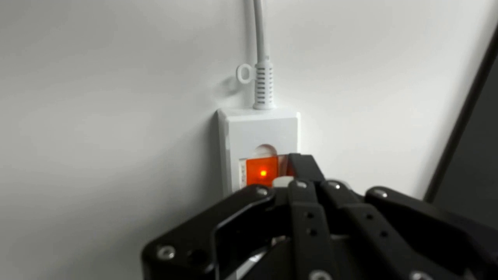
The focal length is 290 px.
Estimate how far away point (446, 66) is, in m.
0.235
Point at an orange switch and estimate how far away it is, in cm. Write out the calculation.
Pixel: (262, 167)
Edge pixels: (247, 172), (278, 171)
Apparent size = sqrt((278 - 247)^2 + (172 - 171)^2) = 31 px
Physical size: about 2.1 cm
Distance = focal length * physical size / apparent size = 290 * 2.1 / 31 = 19.6 cm
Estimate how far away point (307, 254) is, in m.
0.077
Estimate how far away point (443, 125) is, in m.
0.251
